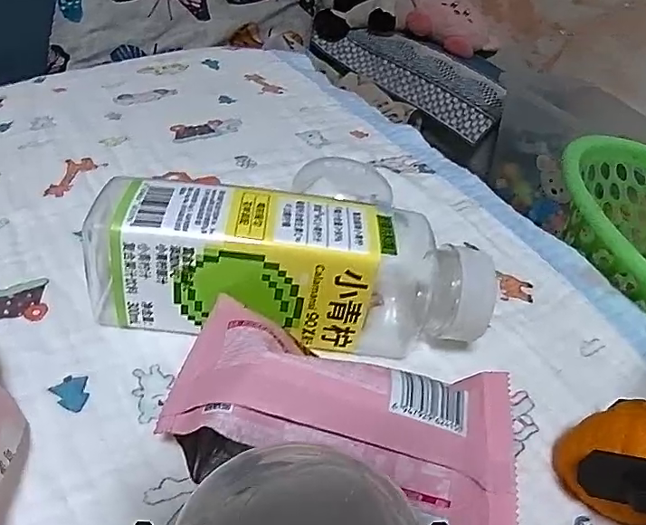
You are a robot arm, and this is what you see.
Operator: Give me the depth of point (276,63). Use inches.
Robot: About 21 in from the camera.
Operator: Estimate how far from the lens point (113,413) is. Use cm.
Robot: Roughly 19 cm.
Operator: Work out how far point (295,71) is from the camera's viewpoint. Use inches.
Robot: 21 in or so.
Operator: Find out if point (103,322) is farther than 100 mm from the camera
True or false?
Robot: true
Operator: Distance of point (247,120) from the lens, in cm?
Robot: Approximately 41 cm.
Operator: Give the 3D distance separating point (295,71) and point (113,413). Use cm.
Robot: About 42 cm, straight-line.
